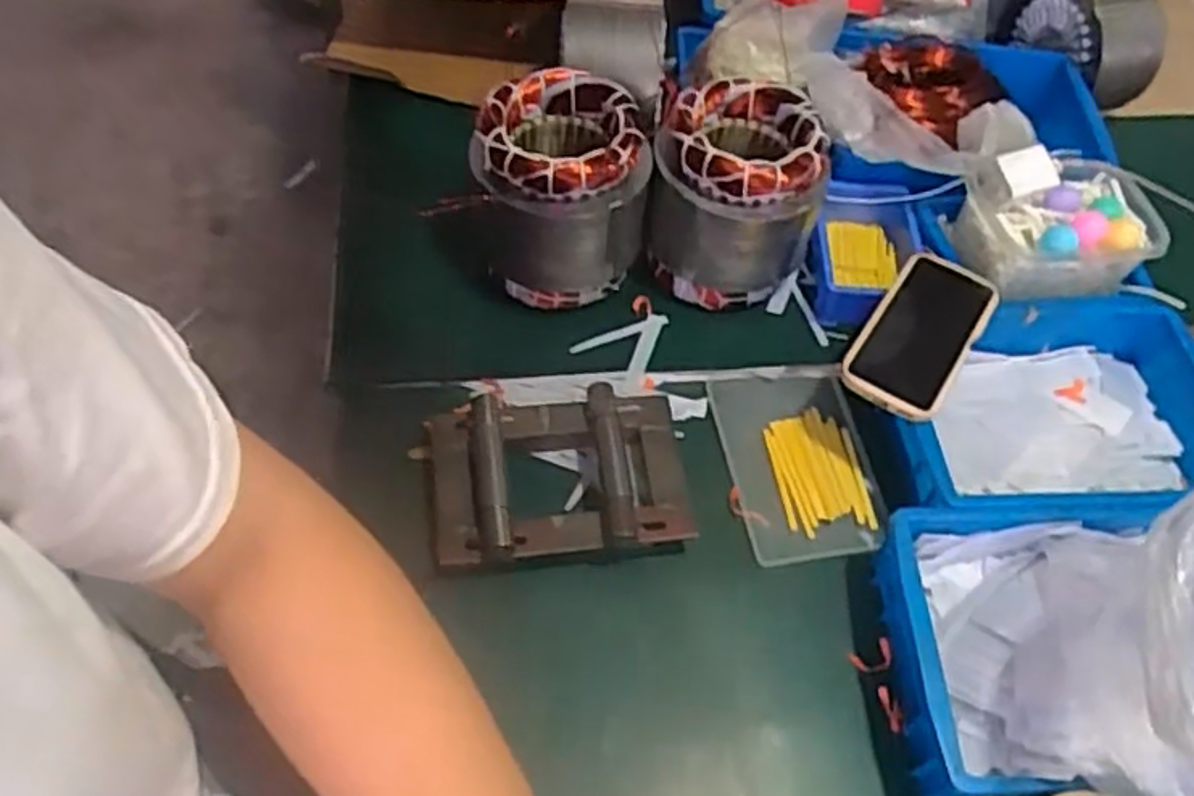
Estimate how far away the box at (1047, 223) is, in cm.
86.2
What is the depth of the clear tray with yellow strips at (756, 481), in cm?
81.0
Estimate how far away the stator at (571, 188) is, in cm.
84.3
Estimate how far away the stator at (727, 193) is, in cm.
85.9
